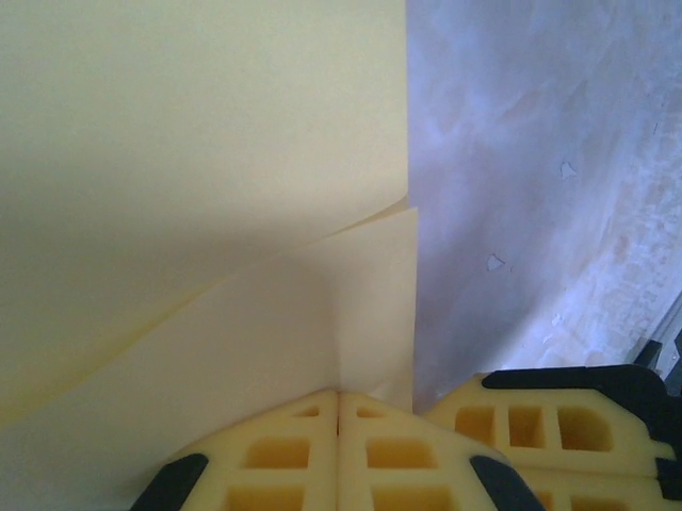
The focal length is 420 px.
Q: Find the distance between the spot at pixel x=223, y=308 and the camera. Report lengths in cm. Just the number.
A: 6.8
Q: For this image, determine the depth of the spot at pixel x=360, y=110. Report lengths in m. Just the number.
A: 0.078
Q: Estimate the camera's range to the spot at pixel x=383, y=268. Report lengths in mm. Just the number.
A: 93
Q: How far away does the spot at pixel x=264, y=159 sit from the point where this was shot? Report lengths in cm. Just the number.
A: 6.7
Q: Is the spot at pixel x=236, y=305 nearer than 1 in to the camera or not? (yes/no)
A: no
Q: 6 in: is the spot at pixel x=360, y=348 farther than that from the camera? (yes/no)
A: no
